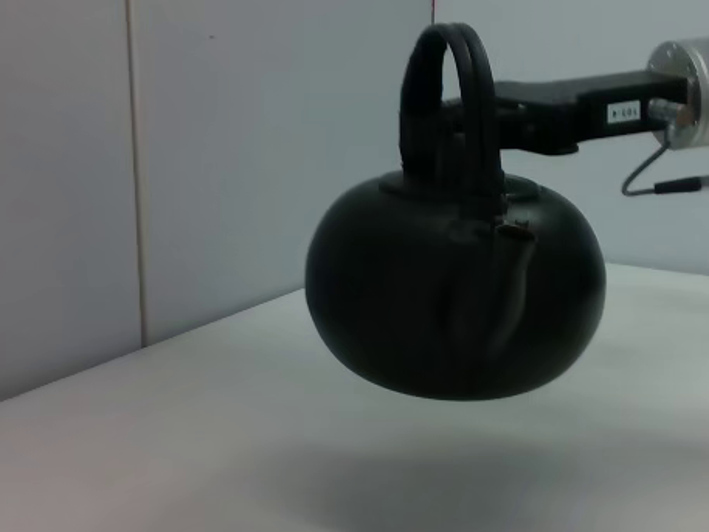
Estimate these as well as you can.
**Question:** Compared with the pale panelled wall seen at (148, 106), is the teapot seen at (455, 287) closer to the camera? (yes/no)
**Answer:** Yes

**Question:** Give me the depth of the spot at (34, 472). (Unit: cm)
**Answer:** 47.1

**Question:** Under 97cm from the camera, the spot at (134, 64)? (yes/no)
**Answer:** Yes

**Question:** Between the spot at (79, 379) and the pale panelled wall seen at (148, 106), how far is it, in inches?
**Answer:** 7.1

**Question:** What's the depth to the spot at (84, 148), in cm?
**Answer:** 58.4

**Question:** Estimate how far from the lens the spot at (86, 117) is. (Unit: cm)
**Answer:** 58.1

